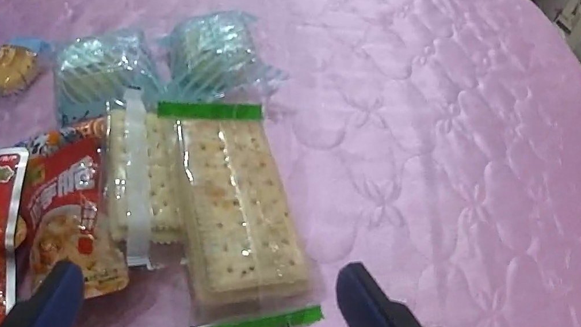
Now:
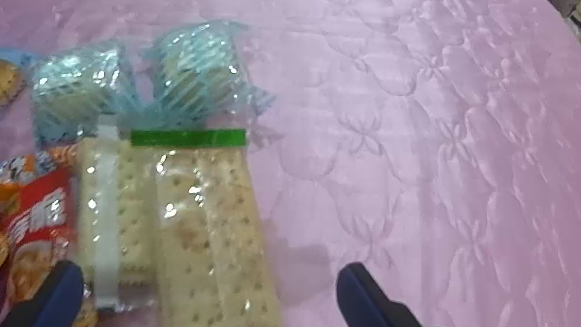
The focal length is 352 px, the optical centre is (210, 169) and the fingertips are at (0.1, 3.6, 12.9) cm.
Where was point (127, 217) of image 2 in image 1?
[156, 181]
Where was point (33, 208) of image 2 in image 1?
[60, 175]
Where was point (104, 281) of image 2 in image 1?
[137, 239]
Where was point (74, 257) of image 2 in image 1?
[104, 219]
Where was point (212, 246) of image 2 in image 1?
[240, 204]
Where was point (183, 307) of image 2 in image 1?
[217, 258]
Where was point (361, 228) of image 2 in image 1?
[373, 191]
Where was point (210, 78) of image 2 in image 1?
[230, 57]
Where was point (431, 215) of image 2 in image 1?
[435, 180]
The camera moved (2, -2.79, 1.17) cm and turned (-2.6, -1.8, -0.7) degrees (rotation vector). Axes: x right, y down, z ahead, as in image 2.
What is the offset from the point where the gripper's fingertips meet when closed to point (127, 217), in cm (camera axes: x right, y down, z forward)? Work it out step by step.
Same point in image 1: (156, 181)
Lens distortion: small
Corrected for the turn = (156, 181) rotated by (2.6, 1.8, 0.7) degrees = (167, 164)
Parallax in y = 164 − 217 = -53 px
Pixels from centre = 164 − 169 = -5 px
Depth = (focal length × move down − pixels from centre × move ahead) ÷ parallax = (352 × (-2.79) − (-5) × 1.17) ÷ (-53) = (-982.08 − (-5.85)) ÷ (-53) = -976.23 ÷ (-53) = 18.4 cm
Right of the camera = (x − centre x) × depth ÷ focal length = (127 − 210) × 18.4 ÷ 352 = -4.3 cm
Down from the camera = (y − centre y) × depth ÷ focal length = (217 − 169) × 18.4 ÷ 352 = 2.5 cm
From the fingertips = (right, down, depth) − fingertips = (-4.3, 2.5, 18.4) − (0.1, 3.6, 12.9) = (-4.4, -1.1, 5.5) cm
Between the fingers? no
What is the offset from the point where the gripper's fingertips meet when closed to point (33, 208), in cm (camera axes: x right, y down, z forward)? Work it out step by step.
Same point in image 1: (60, 175)
Lens distortion: noticeable, but triangulation still works here
Corrected for the turn = (60, 175) rotated by (2.6, 1.8, 0.7) degrees = (73, 157)
Parallax in y = 157 − 208 = -51 px
Pixels from centre = 157 − 169 = -12 px
Depth = (focal length × move down − pixels from centre × move ahead) ÷ parallax = (352 × (-2.79) − (-12) × 1.17) ÷ (-51) = (-982.08 − (-14.04)) ÷ (-51) = -968.04 ÷ (-51) = 19.0 cm
Right of the camera ≈ -10.5 cm
Down from the camera ≈ 2.3 cm
From the fingertips = (right, down, depth) − fingertips = (-10.5, 2.3, 19.0) − (0.1, 3.6, 12.9) = (-10.6, -1.3, 6.1) cm
Between the fingers? no
